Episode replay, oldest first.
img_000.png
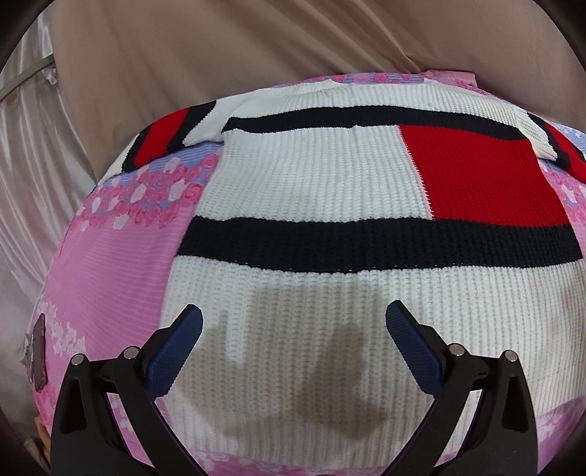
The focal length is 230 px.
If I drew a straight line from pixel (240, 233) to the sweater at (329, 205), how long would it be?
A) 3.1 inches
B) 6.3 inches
A) 3.1 inches

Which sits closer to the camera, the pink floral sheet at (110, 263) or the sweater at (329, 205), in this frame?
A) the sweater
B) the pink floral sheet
A) the sweater

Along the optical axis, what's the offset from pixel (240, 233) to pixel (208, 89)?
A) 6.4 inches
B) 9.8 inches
B) 9.8 inches

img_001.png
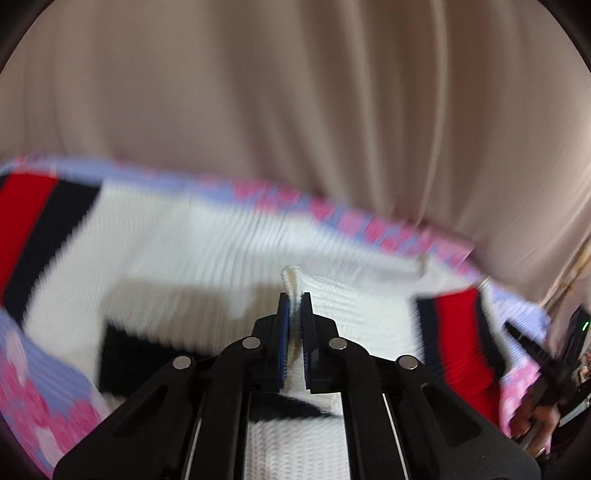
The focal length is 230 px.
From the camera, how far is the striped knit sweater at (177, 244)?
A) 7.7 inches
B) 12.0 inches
A) 7.7 inches

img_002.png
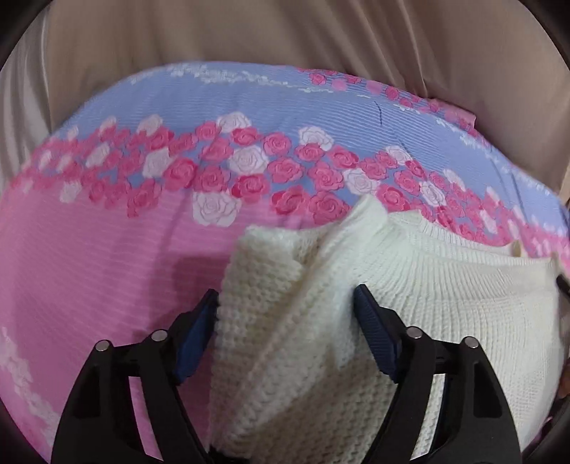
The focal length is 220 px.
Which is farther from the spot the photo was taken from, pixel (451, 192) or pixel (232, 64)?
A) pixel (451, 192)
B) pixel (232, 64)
B) pixel (232, 64)

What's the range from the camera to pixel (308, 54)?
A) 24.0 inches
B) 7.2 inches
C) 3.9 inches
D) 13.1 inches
D) 13.1 inches

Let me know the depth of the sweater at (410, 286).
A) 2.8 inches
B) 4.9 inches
B) 4.9 inches

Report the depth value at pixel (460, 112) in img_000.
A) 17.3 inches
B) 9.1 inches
B) 9.1 inches

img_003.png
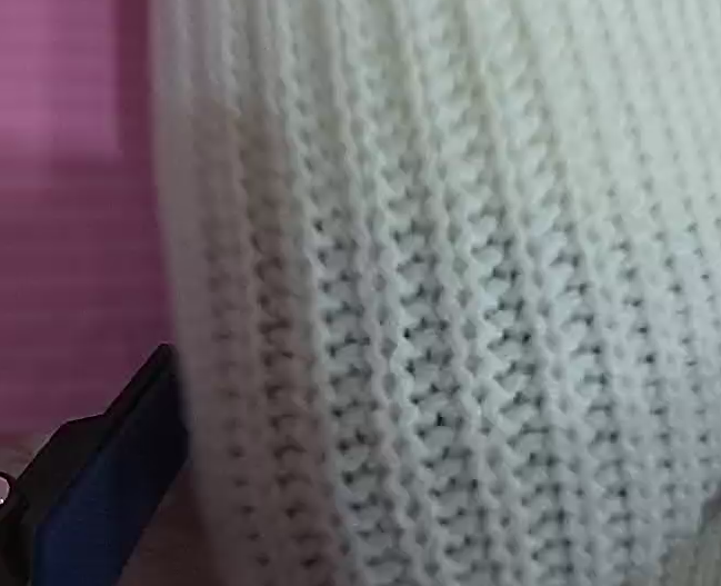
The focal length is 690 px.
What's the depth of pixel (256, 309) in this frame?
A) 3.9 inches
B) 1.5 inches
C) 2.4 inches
A) 3.9 inches

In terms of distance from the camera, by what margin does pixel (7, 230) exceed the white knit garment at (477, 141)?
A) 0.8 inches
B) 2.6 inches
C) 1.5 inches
C) 1.5 inches

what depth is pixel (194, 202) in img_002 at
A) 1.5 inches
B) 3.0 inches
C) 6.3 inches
C) 6.3 inches

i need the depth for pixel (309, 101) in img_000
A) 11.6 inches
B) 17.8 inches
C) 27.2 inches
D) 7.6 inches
A) 11.6 inches

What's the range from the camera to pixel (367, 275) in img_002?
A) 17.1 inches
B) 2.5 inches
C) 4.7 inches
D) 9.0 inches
C) 4.7 inches

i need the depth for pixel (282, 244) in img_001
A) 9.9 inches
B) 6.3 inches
A) 9.9 inches

